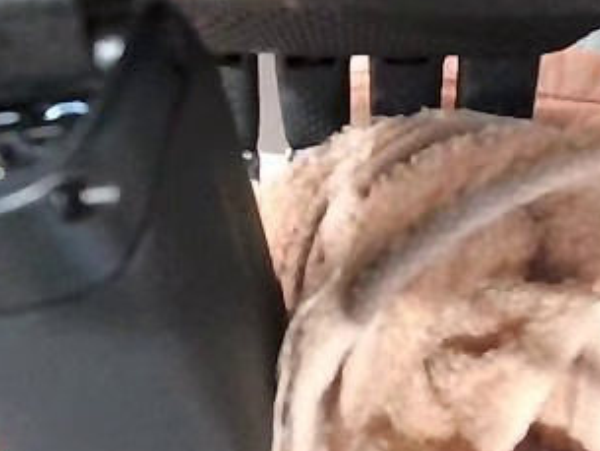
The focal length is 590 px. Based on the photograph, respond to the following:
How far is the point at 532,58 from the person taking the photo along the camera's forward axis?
0.307ft

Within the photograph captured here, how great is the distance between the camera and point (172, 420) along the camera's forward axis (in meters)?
0.065

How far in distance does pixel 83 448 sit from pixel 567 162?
67mm

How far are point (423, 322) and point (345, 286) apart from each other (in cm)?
1.3

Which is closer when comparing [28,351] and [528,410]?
[28,351]

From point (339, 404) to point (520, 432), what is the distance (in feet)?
0.081

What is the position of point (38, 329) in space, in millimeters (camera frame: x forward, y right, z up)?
(55, -23, -9)

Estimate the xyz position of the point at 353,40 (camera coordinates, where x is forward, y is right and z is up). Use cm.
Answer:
(7.8, 0.7, 2.5)

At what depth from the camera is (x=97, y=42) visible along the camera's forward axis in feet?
0.176

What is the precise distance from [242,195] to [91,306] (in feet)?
0.064

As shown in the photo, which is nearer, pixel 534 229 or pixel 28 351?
pixel 28 351

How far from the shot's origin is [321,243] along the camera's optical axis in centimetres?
8.2

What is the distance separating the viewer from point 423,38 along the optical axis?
0.077m

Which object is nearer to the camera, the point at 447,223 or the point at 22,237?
the point at 22,237

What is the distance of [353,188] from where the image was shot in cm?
8.3

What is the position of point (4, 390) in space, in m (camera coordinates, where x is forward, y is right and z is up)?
(0.060, -0.028, -0.016)

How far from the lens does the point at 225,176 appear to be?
0.204 feet

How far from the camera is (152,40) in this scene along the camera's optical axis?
5.5 cm

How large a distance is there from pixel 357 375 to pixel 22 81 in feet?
0.168

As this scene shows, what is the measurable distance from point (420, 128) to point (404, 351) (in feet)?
0.107

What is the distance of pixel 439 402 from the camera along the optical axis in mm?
82
